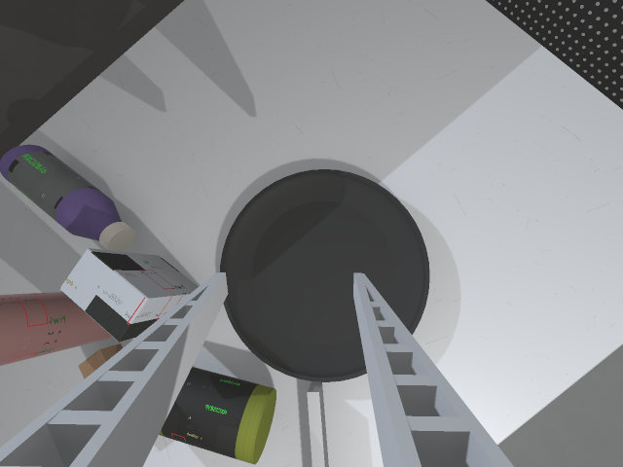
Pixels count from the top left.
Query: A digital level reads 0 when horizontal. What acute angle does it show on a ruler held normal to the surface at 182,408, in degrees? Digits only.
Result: 73
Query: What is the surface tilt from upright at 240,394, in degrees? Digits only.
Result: 29
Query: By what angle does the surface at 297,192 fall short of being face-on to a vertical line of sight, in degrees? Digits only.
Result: 21
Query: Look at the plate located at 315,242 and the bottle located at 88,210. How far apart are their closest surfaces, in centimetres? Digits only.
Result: 10
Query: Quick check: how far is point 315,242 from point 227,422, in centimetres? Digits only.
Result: 17
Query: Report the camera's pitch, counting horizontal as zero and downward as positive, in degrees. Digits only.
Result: 78
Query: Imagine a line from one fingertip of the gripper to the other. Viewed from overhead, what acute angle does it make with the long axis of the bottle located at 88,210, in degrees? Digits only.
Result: 34
